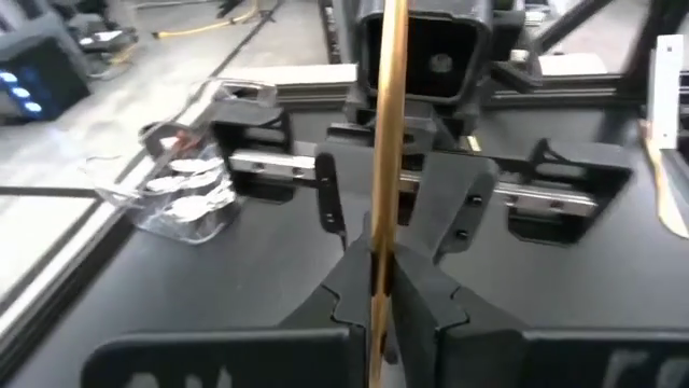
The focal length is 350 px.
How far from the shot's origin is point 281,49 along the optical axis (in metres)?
3.072

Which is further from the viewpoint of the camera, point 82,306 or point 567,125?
point 567,125

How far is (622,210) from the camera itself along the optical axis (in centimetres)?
40.0

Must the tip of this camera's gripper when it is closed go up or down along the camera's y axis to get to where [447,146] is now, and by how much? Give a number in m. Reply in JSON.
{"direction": "up", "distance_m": 0.043}

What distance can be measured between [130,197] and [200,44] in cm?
363.2

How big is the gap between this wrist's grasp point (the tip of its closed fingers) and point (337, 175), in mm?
51

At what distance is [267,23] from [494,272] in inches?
153.07

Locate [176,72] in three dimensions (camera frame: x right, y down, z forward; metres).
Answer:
(-1.521, -1.101, 3.067)

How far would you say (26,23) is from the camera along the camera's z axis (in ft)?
9.003

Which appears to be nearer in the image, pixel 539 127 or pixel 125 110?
pixel 539 127

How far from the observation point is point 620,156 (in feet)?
0.479

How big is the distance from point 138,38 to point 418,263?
4695 mm

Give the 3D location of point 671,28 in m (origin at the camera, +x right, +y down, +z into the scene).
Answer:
(0.440, -0.229, 0.471)

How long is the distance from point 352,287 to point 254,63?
3.188m

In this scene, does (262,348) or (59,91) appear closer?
(262,348)

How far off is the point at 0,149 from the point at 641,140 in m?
3.548

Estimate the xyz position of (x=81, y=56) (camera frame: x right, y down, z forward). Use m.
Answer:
(-2.365, -1.247, 3.061)

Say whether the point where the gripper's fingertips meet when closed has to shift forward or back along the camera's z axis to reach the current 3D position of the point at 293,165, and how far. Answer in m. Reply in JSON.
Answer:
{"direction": "forward", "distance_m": 0.066}

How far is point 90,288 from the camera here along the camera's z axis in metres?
0.429

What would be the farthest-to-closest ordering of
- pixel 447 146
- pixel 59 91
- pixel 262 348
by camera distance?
pixel 59 91 → pixel 447 146 → pixel 262 348

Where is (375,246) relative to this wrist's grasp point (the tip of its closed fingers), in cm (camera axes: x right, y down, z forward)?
(-0.2, -0.5, -1.1)

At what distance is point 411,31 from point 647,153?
0.492 metres

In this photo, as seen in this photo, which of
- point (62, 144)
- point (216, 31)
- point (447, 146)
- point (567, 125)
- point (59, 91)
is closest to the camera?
point (447, 146)

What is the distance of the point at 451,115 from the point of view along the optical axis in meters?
0.165

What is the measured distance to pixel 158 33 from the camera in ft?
12.784

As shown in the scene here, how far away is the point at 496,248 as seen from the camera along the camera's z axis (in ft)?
1.275

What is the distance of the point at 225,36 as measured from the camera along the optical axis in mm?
3550
